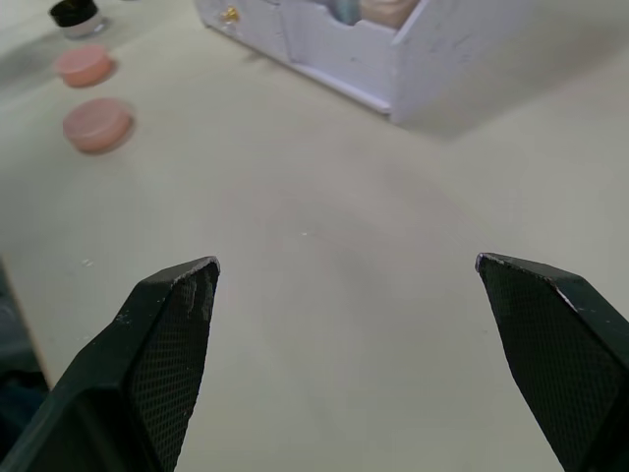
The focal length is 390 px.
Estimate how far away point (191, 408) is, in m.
0.077
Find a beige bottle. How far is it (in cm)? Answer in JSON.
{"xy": [391, 14], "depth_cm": 24.7}
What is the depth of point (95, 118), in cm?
33.1
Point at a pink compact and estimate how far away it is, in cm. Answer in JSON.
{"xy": [96, 125], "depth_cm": 32.4}
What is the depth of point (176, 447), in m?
0.069
